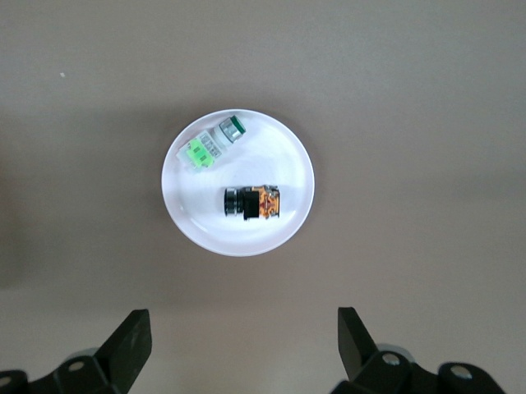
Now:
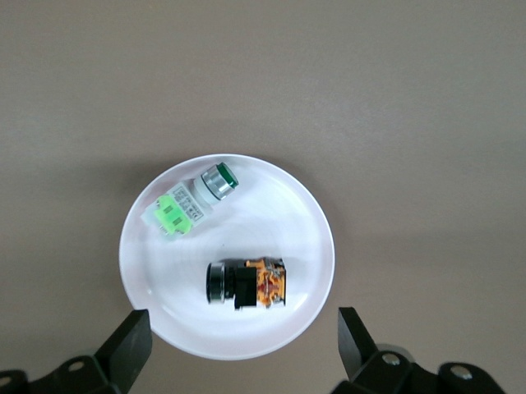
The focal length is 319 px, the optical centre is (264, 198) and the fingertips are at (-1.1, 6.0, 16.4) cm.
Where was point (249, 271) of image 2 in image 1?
[253, 193]
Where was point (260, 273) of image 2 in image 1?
[262, 195]
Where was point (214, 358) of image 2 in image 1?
[229, 255]
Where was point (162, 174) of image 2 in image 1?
[190, 124]
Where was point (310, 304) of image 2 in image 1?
[296, 218]
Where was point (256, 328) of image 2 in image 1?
[259, 235]
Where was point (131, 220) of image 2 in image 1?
[169, 157]
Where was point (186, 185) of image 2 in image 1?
[209, 132]
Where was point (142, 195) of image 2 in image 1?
[177, 140]
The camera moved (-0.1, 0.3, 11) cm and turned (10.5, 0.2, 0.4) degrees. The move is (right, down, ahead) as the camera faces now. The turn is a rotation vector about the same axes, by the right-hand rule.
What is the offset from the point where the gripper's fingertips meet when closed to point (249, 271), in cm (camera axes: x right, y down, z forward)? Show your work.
Match in image 1: (253, 193)
Lens distortion: small
With the camera's turn undone = (253, 193) rotated by (-10.5, -0.2, -0.4) degrees = (252, 252)
Disparity in y = 252 - 271 = -19 px
Pixels from centre = 252 - 198 = 54 px
Depth = (focal length × move down - pixels from centre × move ahead) / disparity = (319 × 0.3 - 54 × 11) / (-19) = (95.7 - 594) / (-19) = -498.3 / (-19) = 26.2 cm
Right of the camera = (x - centre x) × depth / focal length = (249 - 264) × 26.2 / 319 = -1.2 cm
Down from the camera = (y - centre y) × depth / focal length = (271 - 198) × 26.2 / 319 = 6.0 cm
Offset = (right, down, depth) - fingertips = (-1.2, 6.0, 26.2) - (-1.1, 6.0, 16.4) = (-0.1, 0.0, 9.8) cm
Between the fingers? no
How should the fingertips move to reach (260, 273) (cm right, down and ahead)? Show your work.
Match in image 1: (262, 195)
Lens distortion: small
With the camera's turn undone = (262, 195) rotated by (-10.5, -0.2, -0.4) degrees = (261, 254)
Disparity in y = 254 - 273 = -19 px
Pixels from centre = 254 - 198 = 56 px
Depth = (focal length × move down - pixels from centre × move ahead) / disparity = (319 × 0.3 - 56 × 11) / (-19) = (95.7 - 616) / (-19) = -520.3 / (-19) = 27.4 cm
Right of the camera = (x - centre x) × depth / focal length = (260 - 264) × 27.4 / 319 = -0.3 cm
Down from the camera = (y - centre y) × depth / focal length = (273 - 198) × 27.4 / 319 = 6.4 cm
Offset = (right, down, depth) - fingertips = (-0.3, 6.4, 27.4) - (-1.1, 6.0, 16.4) = (0.8, 0.4, 11.0) cm
Between the fingers? no
